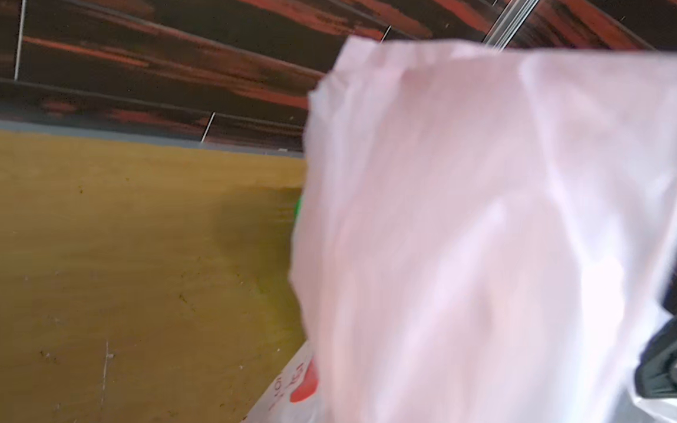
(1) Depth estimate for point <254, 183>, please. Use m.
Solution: 0.641 m.
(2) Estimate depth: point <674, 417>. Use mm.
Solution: 171 mm.
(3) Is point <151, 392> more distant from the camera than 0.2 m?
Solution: Yes.
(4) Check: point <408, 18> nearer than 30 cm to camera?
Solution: No.
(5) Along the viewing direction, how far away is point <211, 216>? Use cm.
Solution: 55.6 cm.
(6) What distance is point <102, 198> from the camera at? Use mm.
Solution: 496 mm.
